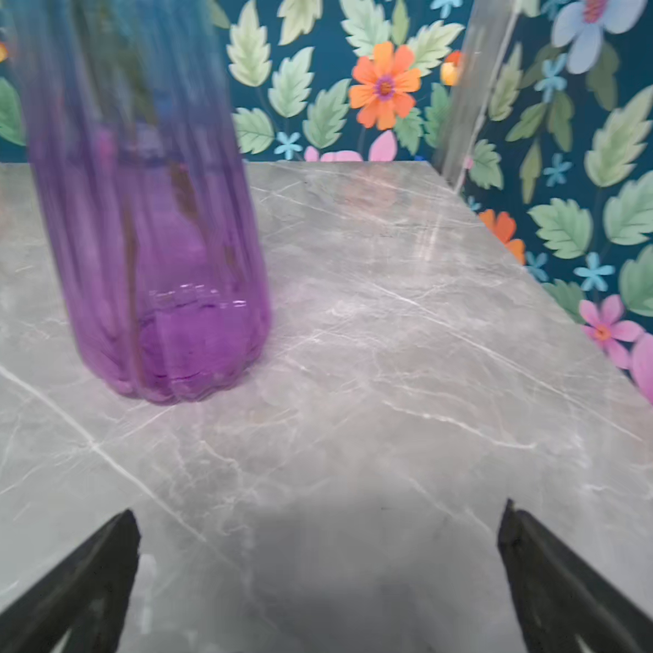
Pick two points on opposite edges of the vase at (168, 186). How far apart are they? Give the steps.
Actual size ≈ 8.5 cm
Edges: (42, 212), (244, 171)
Size in pixels = sqrt((244 - 42)^2 + (212 - 171)^2) = 206 px
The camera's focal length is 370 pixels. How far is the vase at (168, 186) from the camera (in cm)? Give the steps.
Depth = focal length * actual size / size in pixels = 370 * 8.5 / 206 = 15.3 cm
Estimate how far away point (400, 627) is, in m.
0.147
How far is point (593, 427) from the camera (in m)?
0.220
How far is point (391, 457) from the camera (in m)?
0.197
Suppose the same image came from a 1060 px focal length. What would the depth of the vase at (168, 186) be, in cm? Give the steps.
Depth = focal length * actual size / size in pixels = 1060 * 8.5 / 206 = 43.7 cm
